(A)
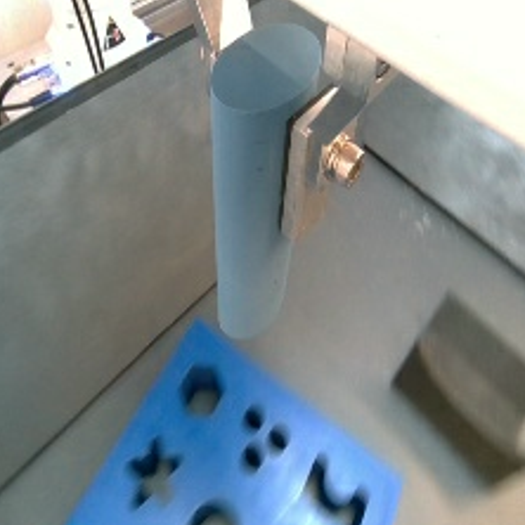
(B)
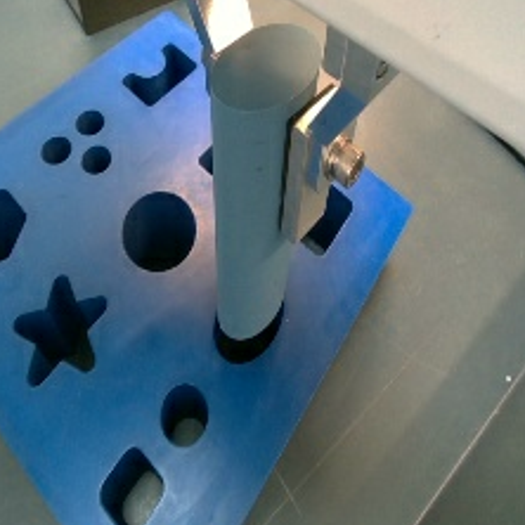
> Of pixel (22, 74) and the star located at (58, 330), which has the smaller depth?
The star located at (58, 330)
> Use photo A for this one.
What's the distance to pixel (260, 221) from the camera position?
0.140 m
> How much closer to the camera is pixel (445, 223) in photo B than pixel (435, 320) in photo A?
0.138 m
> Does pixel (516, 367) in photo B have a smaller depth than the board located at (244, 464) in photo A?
Yes
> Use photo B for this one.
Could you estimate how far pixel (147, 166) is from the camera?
0.232 m
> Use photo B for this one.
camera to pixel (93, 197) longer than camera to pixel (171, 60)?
No
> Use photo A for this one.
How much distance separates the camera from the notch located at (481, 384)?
0.424 m
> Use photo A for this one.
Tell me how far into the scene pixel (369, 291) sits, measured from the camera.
0.481 m
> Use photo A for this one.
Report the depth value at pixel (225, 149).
0.124 m
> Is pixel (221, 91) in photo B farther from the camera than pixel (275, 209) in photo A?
No
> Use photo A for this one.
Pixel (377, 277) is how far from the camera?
0.492 m
